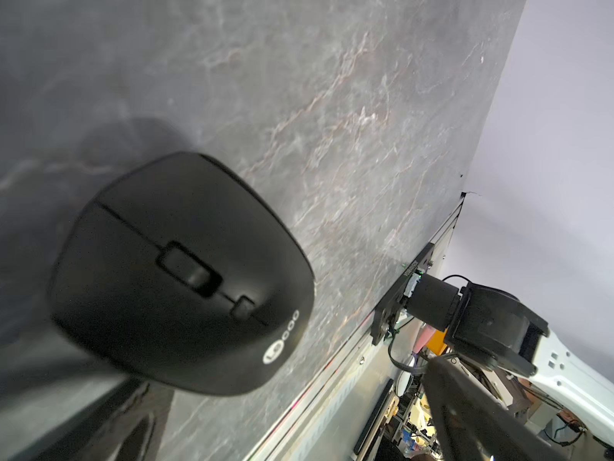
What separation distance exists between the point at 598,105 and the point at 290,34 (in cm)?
57.5

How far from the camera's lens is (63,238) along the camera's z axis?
0.058m

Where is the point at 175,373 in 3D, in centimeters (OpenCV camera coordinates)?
(-3.1, 3.2, 6.0)

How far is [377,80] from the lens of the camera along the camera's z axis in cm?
14.6

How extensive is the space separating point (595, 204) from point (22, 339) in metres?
0.699

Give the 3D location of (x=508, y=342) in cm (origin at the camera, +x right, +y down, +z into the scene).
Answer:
(21.0, 11.0, 28.5)

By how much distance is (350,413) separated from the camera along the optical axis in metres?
0.403

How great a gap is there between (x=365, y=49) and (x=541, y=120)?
0.505 m

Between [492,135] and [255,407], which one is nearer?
[255,407]

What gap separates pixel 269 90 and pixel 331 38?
3.9 cm

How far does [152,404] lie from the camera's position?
85 millimetres

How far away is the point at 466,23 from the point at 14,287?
31.9cm

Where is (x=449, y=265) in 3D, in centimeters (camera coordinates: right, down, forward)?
(35.8, 8.3, 68.0)

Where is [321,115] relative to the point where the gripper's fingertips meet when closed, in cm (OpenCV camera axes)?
(1.1, -9.8, 2.2)

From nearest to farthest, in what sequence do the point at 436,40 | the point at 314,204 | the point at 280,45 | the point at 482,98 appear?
the point at 280,45 < the point at 314,204 < the point at 436,40 < the point at 482,98

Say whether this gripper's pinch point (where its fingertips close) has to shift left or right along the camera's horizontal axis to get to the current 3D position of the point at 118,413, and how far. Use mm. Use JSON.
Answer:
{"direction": "left", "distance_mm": 47}

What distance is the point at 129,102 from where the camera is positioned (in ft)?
0.196

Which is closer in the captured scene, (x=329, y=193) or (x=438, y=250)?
(x=329, y=193)

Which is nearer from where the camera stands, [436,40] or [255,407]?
[255,407]

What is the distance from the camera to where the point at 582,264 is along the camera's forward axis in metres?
0.514

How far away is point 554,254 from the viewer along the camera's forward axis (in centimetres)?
53.4

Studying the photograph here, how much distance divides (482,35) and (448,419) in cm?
34.6

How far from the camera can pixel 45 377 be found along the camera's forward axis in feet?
0.212

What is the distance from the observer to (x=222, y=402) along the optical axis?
13.1 cm

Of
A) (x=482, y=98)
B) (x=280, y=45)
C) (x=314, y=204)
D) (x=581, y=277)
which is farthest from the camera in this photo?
(x=581, y=277)

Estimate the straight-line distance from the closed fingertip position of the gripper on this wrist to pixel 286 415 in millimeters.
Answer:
141

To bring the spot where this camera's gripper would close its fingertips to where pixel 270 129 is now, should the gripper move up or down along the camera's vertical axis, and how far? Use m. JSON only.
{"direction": "up", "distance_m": 0.085}
